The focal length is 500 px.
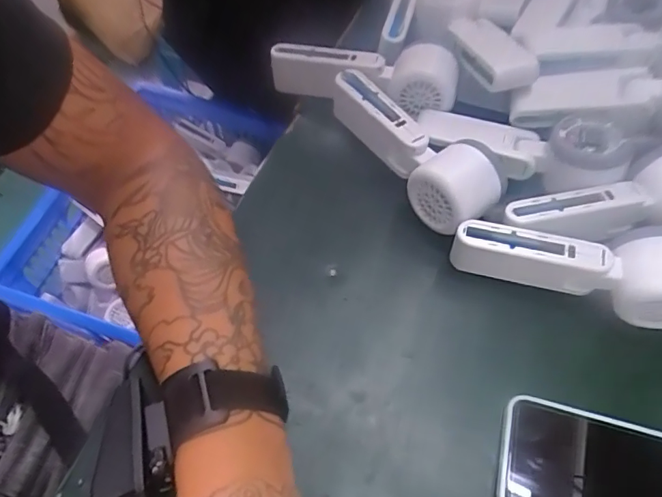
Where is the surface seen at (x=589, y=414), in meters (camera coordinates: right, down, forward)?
(0.162, 0.104, 0.315)

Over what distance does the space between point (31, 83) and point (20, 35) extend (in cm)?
2.4

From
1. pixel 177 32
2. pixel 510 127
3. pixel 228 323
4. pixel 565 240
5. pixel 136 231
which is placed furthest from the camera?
pixel 177 32

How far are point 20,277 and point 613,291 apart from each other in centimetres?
76.9

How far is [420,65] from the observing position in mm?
407

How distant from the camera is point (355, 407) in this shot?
0.325m

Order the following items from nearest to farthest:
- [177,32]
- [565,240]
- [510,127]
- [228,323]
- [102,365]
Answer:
[228,323] → [565,240] → [510,127] → [102,365] → [177,32]

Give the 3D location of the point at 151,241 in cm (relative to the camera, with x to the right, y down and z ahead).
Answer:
(-10.9, -0.4, 30.5)

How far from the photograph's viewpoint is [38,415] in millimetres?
414

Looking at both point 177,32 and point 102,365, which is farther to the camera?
point 177,32

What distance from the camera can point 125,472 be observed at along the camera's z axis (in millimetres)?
245

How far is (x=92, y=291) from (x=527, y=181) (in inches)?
26.45

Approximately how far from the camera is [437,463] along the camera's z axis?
1.019ft

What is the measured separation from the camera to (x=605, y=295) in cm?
35.2

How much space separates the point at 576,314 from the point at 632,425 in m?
0.078

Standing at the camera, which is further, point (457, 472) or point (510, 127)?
point (510, 127)

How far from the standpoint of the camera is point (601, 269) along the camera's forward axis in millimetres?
335

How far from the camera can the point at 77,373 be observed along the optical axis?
0.459 meters

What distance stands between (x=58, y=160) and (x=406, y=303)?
9.69 inches

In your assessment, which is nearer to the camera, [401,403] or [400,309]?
[401,403]

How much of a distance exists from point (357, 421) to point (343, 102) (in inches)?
10.05

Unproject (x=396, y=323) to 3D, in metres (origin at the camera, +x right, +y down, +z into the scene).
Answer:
(0.047, 0.053, 0.357)

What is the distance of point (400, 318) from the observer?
36.0 centimetres
